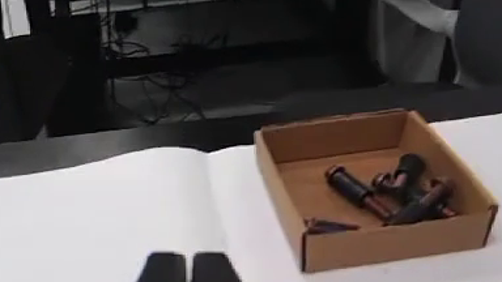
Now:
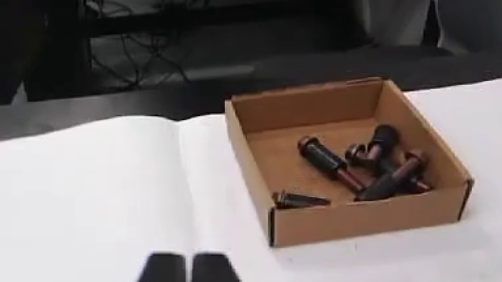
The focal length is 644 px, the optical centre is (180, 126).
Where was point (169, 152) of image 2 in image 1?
[198, 182]
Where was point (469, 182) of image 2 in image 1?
[494, 207]
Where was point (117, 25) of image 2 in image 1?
[136, 65]
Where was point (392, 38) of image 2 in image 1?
[408, 75]
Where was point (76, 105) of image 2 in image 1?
[107, 137]
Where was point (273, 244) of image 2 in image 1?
[305, 269]
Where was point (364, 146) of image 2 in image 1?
[390, 175]
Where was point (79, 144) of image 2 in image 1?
[110, 174]
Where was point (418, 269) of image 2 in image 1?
out of view
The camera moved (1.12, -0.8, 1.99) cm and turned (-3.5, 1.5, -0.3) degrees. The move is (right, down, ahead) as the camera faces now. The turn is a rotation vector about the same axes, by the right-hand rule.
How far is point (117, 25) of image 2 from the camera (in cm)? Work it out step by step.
Same point in image 1: (136, 65)
Lens distortion: small
Corrected for the turn = (136, 65) rotated by (3.5, -1.5, 0.3) degrees = (119, 25)
Disparity in x = 119 - 117 = 2 px, too small to triangulate
Depth ≈ 221.3 cm
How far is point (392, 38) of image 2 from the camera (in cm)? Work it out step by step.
Same point in image 1: (408, 75)
Lens distortion: small
Corrected for the turn = (408, 75) rotated by (3.5, -1.5, 0.3) degrees = (391, 37)
Disparity in x = 391 - 392 = -1 px, too small to triangulate
Depth ≈ 186.0 cm
